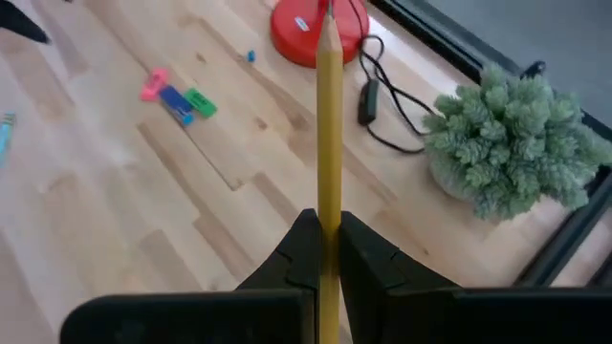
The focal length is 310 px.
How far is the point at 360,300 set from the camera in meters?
0.074

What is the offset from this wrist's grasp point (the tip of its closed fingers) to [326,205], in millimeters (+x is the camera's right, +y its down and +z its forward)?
(-4, -7, -13)

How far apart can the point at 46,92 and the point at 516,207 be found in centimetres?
57.5

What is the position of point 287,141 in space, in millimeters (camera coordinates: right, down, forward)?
(-21, -35, 399)

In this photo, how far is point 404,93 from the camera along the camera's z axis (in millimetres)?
422

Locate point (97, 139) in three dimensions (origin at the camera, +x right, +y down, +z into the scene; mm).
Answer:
(-263, -38, 392)

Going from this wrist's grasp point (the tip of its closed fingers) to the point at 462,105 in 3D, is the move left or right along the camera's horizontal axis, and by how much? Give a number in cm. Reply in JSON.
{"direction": "right", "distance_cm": 14.4}

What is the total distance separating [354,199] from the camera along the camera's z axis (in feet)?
1.214

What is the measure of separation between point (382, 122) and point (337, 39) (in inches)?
13.58

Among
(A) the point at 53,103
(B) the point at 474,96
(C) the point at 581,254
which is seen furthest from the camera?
(A) the point at 53,103

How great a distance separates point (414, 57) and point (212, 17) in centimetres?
31.6

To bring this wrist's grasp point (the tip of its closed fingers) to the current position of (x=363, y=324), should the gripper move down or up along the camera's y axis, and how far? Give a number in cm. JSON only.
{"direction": "down", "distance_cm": 1.8}

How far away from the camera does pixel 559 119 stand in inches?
10.14

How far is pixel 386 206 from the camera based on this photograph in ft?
1.204

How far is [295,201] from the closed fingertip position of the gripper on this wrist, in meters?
0.259

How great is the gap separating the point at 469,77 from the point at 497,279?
27.8cm

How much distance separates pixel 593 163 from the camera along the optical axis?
25.9 cm

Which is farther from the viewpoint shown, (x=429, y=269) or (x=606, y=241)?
(x=606, y=241)

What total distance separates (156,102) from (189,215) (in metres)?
0.169

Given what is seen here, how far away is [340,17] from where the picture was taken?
452mm

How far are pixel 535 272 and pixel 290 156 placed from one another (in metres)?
0.297

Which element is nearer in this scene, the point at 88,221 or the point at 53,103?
the point at 88,221

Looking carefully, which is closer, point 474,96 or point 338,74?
point 338,74

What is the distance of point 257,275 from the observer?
0.064 meters

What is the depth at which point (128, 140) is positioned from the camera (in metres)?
0.393

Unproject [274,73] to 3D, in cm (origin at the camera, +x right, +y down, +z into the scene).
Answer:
(-4.2, -13.8, 44.4)

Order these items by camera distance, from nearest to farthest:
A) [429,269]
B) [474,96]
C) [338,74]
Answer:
[429,269], [338,74], [474,96]
